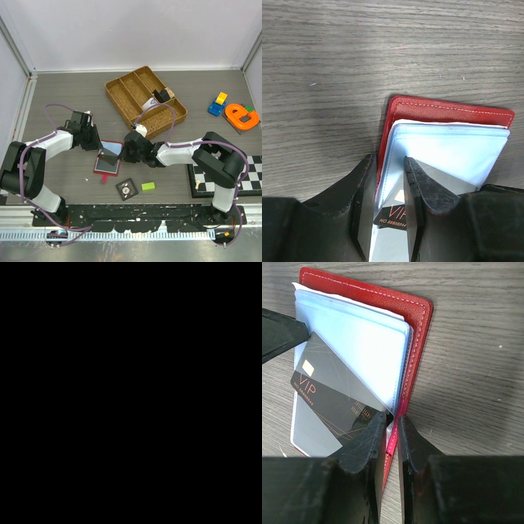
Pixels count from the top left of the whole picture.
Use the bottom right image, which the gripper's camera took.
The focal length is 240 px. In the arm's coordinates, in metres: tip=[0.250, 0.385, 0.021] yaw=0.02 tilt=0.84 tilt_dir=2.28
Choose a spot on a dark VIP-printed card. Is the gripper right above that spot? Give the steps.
Dark VIP-printed card: at (321, 398)
Going straight down, the gripper lands at: (397, 417)
Offset right in the picture ≈ -0.063 m
Offset up in the picture ≈ 0.004 m
Picture right, in the arm's axes = (cos(yaw), sin(yaw)) = (cos(0.02), sin(0.02)) = (1.000, 0.020)
Picture up, in the arm's axes = (-sin(yaw), cos(yaw)) = (-0.020, 1.000)
Move = offset right · picture right + offset up · picture up = -0.063 · (1.000, 0.020) + 0.004 · (-0.020, 1.000) = (-0.063, 0.003) m
Target = tip + move = (0.250, 0.385) + (-0.063, 0.003) = (0.187, 0.388) m
Distance to move = √((-0.063)² + 0.003²) = 0.063 m
Lined up (within 0.02 m)? 0.063 ≥ 0.02, so no
